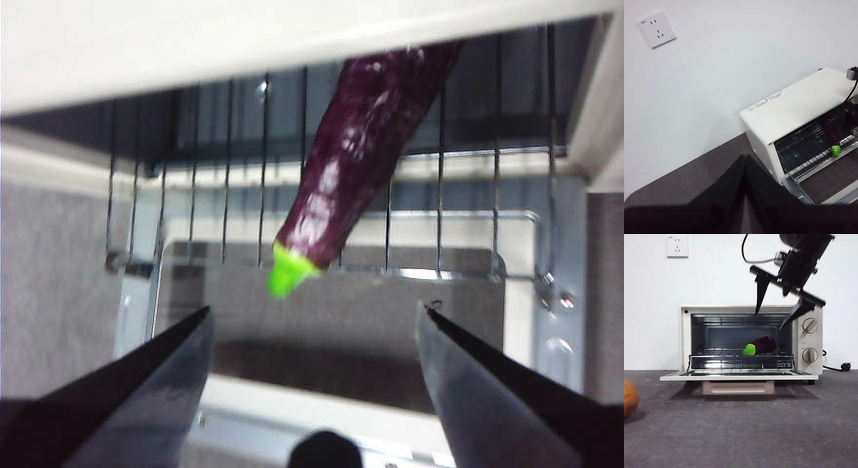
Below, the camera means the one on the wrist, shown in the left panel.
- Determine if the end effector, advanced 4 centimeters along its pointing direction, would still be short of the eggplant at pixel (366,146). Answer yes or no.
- Yes
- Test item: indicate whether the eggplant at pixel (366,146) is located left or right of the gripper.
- Right
